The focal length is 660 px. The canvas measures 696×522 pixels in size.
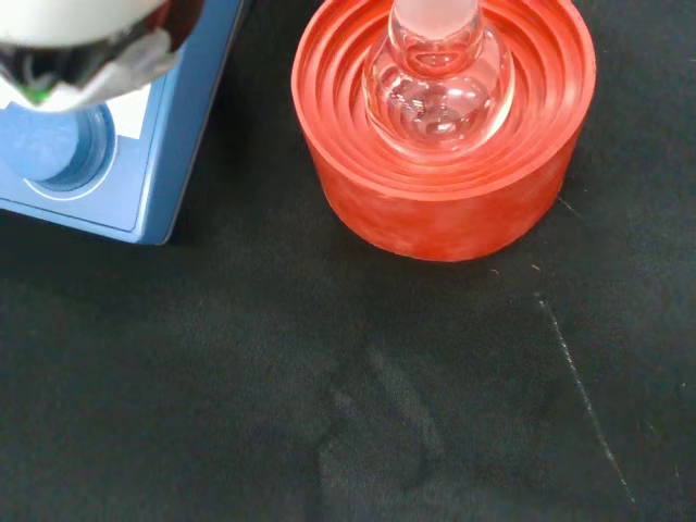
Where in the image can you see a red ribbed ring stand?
(446, 163)

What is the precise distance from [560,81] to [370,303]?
3.77 inches

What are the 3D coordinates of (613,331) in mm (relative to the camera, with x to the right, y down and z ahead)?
(86, 23, 220)

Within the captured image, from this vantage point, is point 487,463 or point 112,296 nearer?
point 487,463

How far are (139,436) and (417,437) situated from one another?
0.093 meters

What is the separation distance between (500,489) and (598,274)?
79mm

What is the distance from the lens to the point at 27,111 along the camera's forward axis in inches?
8.68

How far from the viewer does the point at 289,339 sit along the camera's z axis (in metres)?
0.232

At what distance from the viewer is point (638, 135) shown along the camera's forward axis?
0.245 meters

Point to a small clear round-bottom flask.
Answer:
(437,79)

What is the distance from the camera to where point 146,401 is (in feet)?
0.754

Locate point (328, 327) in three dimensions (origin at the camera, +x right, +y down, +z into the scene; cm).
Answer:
(-0.7, 2.3, 23.2)

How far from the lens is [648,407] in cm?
20.9

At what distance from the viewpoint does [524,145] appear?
0.206 metres

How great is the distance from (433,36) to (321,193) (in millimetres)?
86

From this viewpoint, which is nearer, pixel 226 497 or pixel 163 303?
pixel 226 497

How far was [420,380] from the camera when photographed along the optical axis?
221 millimetres

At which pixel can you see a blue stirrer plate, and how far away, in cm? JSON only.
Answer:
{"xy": [76, 152], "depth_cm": 21.7}

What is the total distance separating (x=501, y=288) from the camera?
0.230 m
